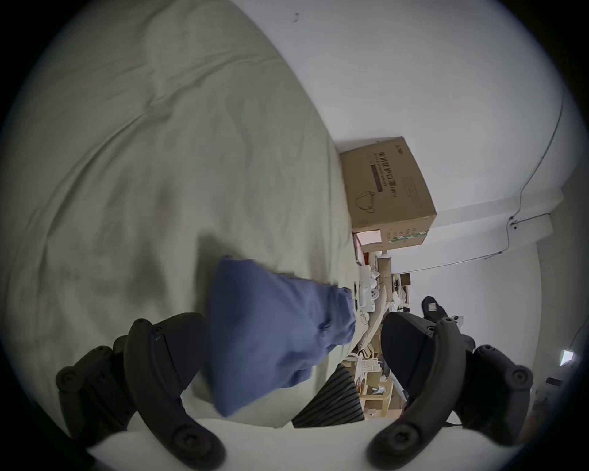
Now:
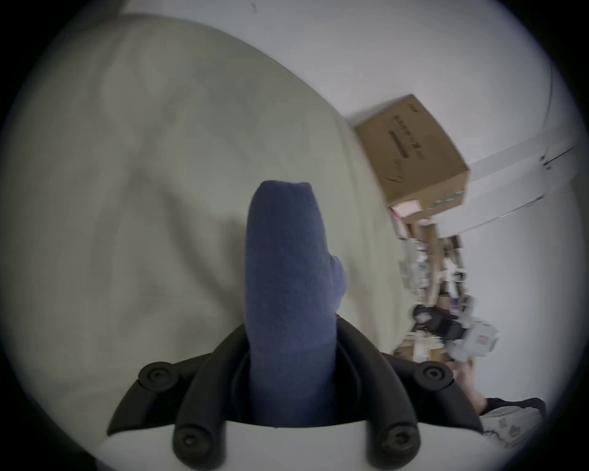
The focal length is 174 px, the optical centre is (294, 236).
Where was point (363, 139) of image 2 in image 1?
[344, 165]
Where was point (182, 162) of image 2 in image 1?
[201, 121]
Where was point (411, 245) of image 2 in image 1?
[367, 271]
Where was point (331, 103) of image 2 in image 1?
[326, 124]
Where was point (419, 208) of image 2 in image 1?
[380, 239]
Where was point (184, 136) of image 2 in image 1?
[209, 101]
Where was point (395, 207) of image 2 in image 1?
[358, 233]
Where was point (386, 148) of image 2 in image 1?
[364, 179]
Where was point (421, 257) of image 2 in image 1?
[374, 284]
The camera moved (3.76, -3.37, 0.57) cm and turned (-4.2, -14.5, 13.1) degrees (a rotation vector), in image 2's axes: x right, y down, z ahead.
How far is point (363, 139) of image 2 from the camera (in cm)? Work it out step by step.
In image 1: (344, 165)
Lens distortion: too large to triangulate
Depth ≈ 94.0 cm
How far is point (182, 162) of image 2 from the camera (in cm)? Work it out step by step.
In image 1: (201, 121)
Lens distortion: too large to triangulate
Depth ≈ 16.6 cm
